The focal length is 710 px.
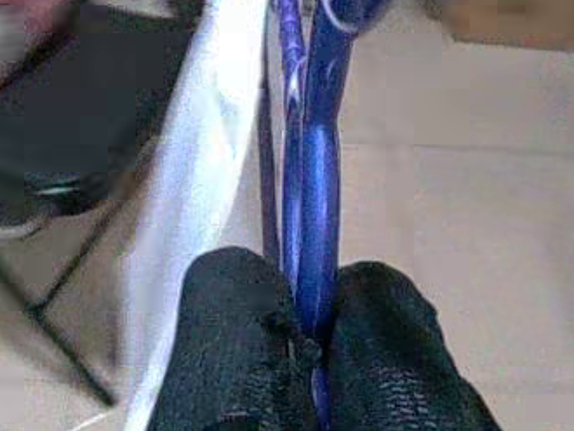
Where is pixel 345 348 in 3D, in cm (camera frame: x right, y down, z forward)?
(0.6, 1.4, 7.5)

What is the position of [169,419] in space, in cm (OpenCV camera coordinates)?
(-1.1, 1.9, 6.4)

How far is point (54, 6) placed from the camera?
35.60 inches

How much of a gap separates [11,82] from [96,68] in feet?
0.358

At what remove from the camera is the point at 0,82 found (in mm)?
864

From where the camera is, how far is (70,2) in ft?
3.130

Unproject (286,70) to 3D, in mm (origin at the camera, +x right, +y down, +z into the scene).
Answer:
(0, -25, 120)

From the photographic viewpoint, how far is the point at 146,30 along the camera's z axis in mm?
959

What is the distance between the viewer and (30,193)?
2.572 ft

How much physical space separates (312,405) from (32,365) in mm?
1012

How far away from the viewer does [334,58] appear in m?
0.079

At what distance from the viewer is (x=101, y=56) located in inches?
36.15

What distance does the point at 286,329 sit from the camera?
0.072 m

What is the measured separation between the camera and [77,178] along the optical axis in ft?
2.612
